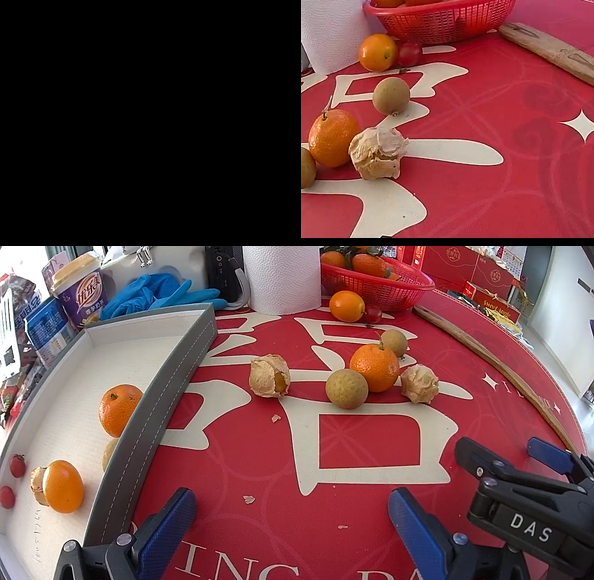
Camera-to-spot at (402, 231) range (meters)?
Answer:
0.118 meters
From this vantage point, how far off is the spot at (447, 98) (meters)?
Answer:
0.184 meters
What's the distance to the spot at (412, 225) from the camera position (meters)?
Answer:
0.119 meters
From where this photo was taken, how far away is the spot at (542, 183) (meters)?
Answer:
0.122 meters
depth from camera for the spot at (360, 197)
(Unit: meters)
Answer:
0.137 meters
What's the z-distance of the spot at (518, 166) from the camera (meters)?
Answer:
0.132 meters
